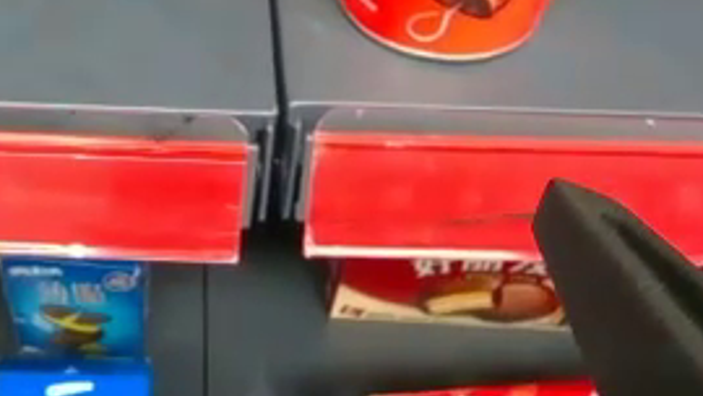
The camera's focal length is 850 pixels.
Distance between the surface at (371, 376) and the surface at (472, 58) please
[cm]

Around 40.7 cm, point to point.

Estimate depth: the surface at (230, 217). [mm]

Looks like 270 mm.

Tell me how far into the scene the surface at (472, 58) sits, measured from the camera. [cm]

Maybe 29.1 cm.

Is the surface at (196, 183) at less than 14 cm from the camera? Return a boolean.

False

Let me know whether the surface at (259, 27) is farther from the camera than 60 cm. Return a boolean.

False

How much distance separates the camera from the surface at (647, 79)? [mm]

Roughly 300 mm from the viewpoint.

